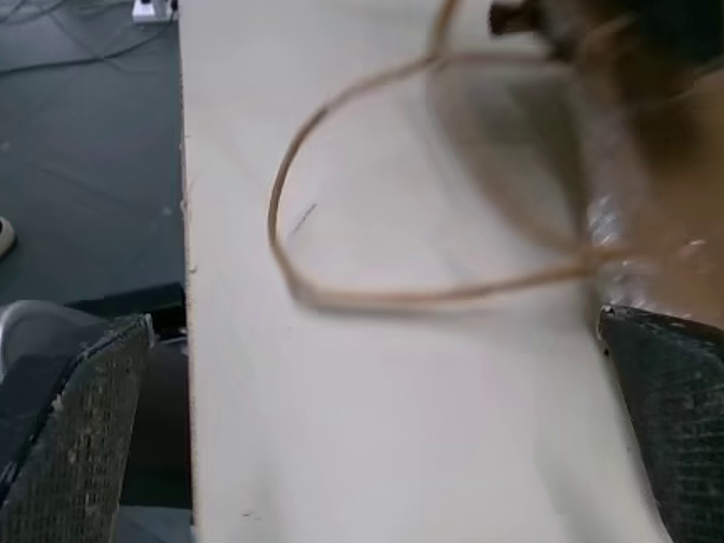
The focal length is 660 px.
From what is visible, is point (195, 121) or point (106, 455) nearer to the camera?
point (106, 455)

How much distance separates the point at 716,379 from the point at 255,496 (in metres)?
0.131

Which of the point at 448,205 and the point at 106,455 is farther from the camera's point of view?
the point at 448,205

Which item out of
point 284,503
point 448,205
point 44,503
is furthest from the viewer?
point 448,205

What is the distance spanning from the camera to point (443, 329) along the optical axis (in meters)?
0.204

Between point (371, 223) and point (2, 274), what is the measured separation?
1.051 m

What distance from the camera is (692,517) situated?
81mm

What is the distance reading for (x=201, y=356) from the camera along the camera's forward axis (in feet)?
0.668

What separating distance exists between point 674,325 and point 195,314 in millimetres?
155

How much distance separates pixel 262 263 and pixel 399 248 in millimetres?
47

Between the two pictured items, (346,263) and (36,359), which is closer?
(36,359)

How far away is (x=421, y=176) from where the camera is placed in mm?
242

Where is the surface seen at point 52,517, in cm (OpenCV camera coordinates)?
(-3.2, 2.5, 6.5)

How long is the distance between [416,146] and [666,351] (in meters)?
0.173

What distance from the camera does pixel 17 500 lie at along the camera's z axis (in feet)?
0.193

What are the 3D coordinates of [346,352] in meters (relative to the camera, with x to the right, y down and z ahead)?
(-0.005, 0.025, 0.201)

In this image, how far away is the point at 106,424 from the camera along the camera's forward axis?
0.082 meters

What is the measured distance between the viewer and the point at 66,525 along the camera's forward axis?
0.223 ft

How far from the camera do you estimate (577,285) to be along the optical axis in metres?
0.208

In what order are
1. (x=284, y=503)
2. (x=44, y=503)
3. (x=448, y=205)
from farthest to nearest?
1. (x=448, y=205)
2. (x=284, y=503)
3. (x=44, y=503)

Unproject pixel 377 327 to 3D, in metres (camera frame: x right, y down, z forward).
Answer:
(0.005, 0.018, 0.206)

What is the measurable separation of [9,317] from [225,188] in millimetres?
188

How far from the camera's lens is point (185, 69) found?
0.951ft
